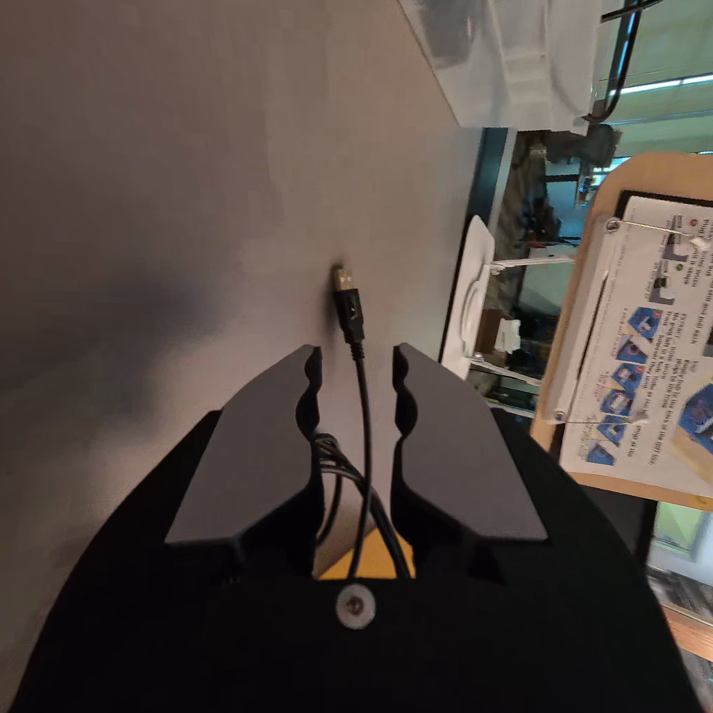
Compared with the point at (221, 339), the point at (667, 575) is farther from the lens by 335.7 cm.
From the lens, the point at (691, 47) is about 345.5 cm away.
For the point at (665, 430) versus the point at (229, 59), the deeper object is the point at (665, 430).
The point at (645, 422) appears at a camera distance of 34.8 cm.
